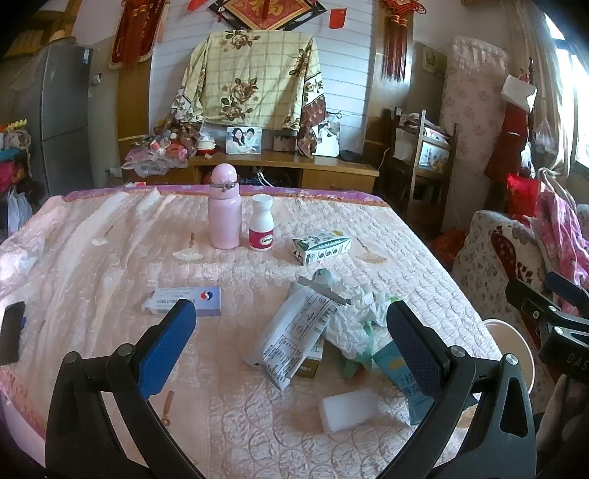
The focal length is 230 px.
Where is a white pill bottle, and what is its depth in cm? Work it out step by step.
Location: (261, 224)
Edges: (261, 194), (261, 250)
Span in the image = 250 − 194 = 56 px
Physical span ≈ 11.1 cm
Depth = focal length × physical span ÷ span in the image = 230 × 11.1 ÷ 56 = 45.6 cm
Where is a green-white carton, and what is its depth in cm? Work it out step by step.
Location: (322, 247)
Edges: (319, 233), (325, 258)
Span in the image = √((325 − 319)² + (258 − 233)²) = 26 px
Physical span ≈ 5.1 cm
Depth = focal length × physical span ÷ span in the image = 230 × 5.1 ÷ 26 = 45.1 cm
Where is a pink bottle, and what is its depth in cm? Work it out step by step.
Location: (224, 210)
Edges: (207, 206), (241, 206)
Span in the image = 241 − 207 = 34 px
Physical span ≈ 6.5 cm
Depth = focal length × physical span ÷ span in the image = 230 × 6.5 ÷ 34 = 44.0 cm
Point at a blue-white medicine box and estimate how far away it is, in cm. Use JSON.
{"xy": [200, 295], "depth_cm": 31.2}
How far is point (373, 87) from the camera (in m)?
1.40
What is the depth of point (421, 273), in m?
0.43
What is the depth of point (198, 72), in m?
1.12
